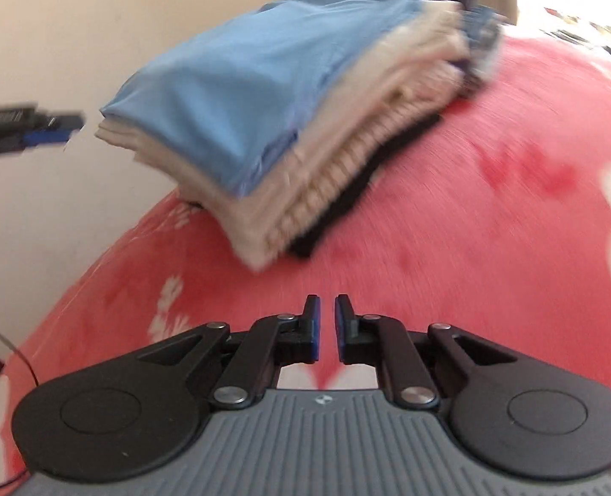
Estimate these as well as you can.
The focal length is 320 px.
Let me know how far beyond the red flowered bedspread at 467,220 point 64,283 sits along the viewing direction. In m, please. 0.654
Looking at this photo, what's the depth of point 185,295 in m? 0.343
What distance separates point 375,262 from the camera in m? 0.294
Depth reading at point 536,159 in m? 0.300
distance from camera to point 306,218 in m? 0.281
